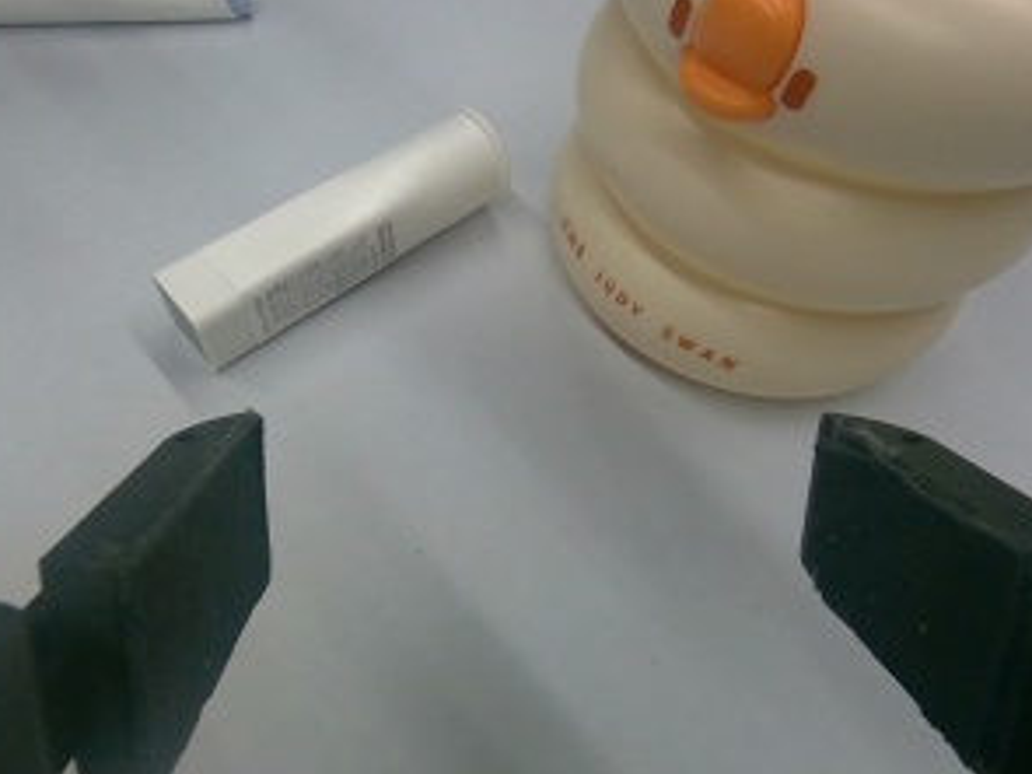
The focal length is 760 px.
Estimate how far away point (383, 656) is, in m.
0.146
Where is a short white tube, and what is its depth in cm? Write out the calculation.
Position in the image: (271, 271)
Endpoints: (314, 191), (366, 278)
Size in pixels = √((366 - 314)² + (278 - 191)²) = 101 px
Real size ≈ 2.3 cm
Depth = focal length · real size / size in pixels = 760 · 2.3 / 101 = 17.3 cm
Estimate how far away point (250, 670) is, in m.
0.143
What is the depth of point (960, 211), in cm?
12.6
